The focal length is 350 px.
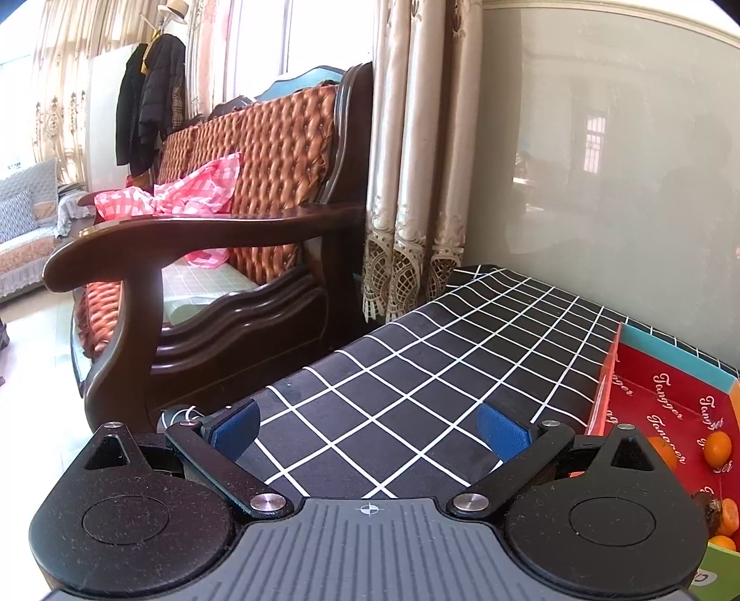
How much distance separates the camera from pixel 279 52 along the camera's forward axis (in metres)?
1.009

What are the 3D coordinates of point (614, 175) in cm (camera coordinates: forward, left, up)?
(41.4, -39.2, 23.1)

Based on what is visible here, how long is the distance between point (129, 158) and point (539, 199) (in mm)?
2108

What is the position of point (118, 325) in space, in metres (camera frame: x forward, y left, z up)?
(0.435, 0.391, -0.010)

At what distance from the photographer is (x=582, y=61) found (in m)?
0.370

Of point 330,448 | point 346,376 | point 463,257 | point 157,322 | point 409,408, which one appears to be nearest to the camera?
point 330,448

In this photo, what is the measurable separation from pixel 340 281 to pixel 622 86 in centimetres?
65.8

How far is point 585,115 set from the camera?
1.350 ft

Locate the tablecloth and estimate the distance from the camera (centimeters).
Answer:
(416, 370), 29.9 centimeters

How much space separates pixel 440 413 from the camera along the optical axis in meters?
0.252

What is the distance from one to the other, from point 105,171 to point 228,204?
6.333 feet

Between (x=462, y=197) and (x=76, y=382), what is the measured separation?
762 mm

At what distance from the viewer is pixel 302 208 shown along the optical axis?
61.7cm

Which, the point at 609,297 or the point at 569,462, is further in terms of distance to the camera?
the point at 609,297

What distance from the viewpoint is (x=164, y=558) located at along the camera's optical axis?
39 mm

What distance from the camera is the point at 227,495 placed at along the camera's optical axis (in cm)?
6.1

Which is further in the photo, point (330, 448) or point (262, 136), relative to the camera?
point (262, 136)

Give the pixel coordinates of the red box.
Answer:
(666, 407)

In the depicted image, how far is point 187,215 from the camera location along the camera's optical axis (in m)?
0.437

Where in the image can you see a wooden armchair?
(194, 259)
